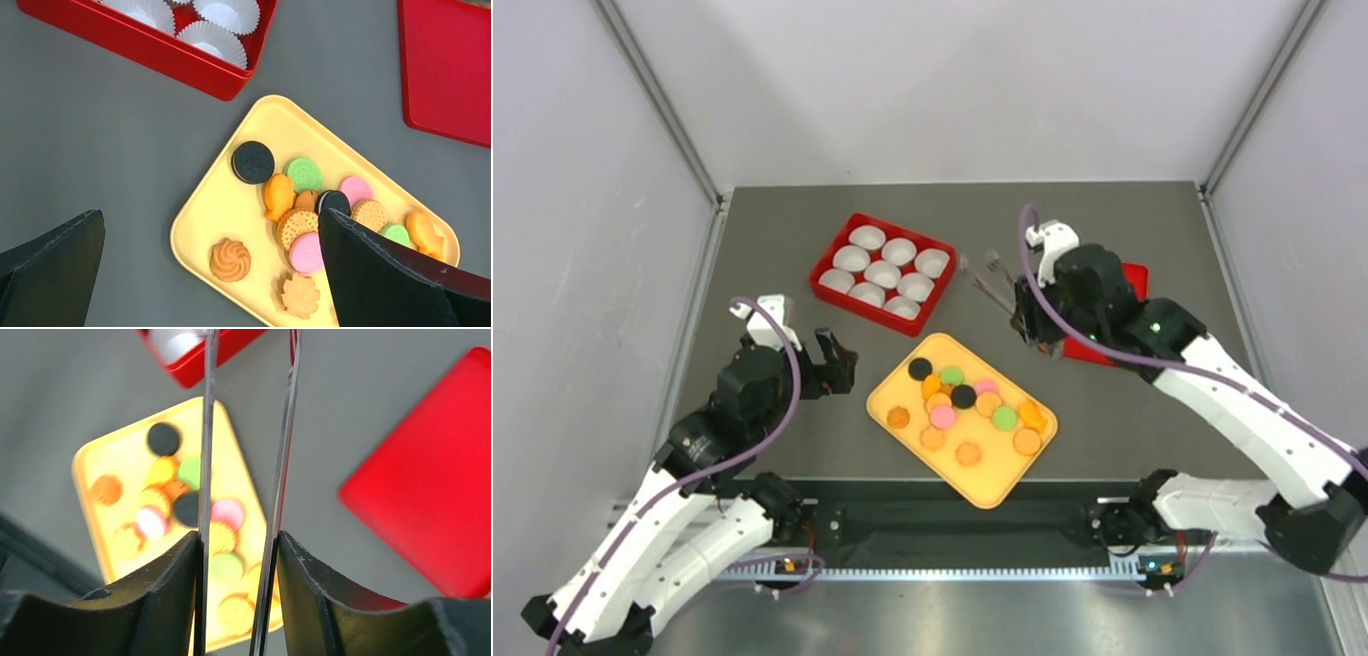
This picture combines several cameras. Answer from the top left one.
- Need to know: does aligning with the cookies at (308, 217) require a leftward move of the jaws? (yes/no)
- No
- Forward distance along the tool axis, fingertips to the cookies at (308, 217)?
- 127 mm
